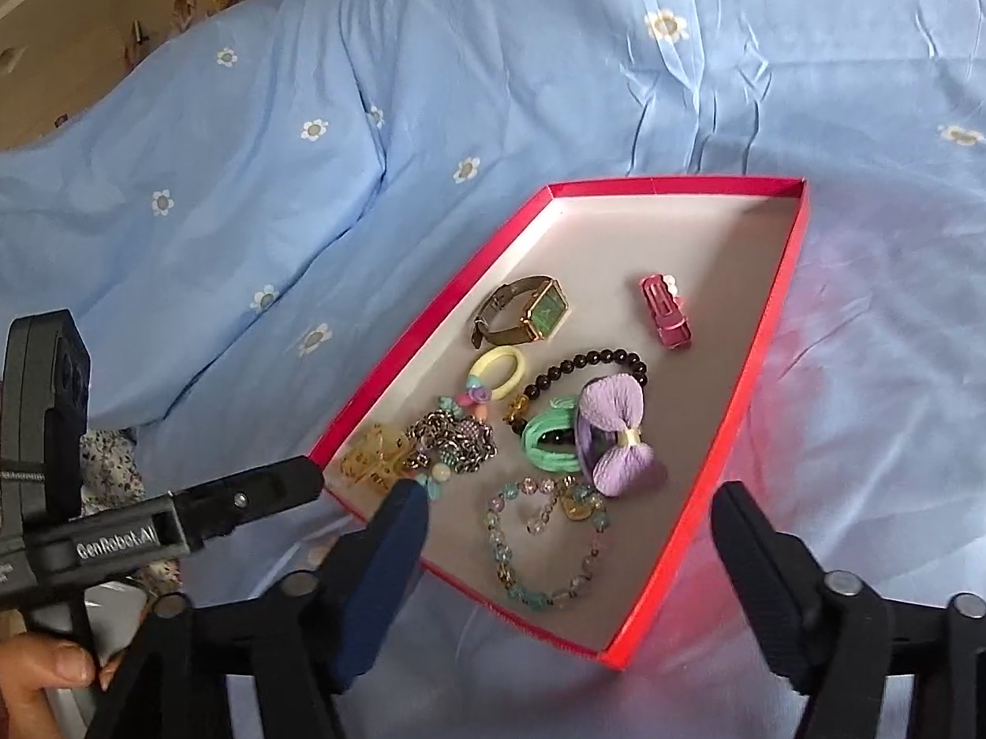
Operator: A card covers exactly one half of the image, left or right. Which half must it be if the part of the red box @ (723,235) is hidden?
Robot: right
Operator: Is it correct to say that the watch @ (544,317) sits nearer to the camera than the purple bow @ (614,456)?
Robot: no
